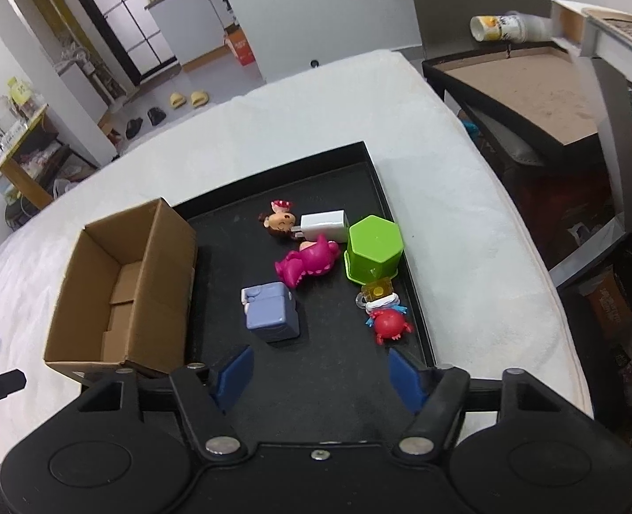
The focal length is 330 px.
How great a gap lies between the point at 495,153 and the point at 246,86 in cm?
179.3

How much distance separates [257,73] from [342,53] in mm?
689

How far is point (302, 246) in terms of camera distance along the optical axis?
0.354 m

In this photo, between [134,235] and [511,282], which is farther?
[134,235]

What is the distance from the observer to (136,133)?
203.0 cm

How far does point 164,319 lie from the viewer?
0.314 meters

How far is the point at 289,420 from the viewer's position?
283 mm

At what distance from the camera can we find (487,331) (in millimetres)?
268

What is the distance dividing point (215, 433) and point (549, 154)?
1.583 feet

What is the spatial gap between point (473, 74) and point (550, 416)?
676 mm

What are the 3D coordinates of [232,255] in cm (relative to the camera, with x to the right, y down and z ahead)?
(-10.8, -0.3, 41.5)

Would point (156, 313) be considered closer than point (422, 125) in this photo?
Yes

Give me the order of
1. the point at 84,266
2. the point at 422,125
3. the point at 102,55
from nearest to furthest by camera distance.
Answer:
the point at 84,266
the point at 422,125
the point at 102,55

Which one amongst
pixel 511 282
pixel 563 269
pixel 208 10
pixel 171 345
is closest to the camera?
pixel 511 282

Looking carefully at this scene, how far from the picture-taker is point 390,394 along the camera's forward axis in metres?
0.272

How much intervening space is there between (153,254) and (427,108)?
44.9 cm

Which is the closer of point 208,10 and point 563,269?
point 563,269

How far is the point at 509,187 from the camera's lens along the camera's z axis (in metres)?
0.447

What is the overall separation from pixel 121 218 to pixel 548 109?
0.690 metres

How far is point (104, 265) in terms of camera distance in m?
0.421

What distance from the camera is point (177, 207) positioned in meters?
0.463

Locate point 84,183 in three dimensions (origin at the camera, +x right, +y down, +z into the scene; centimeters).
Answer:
(-68.9, -22.7, 78.4)

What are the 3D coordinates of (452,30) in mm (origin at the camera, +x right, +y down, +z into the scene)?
(320, -545, 598)
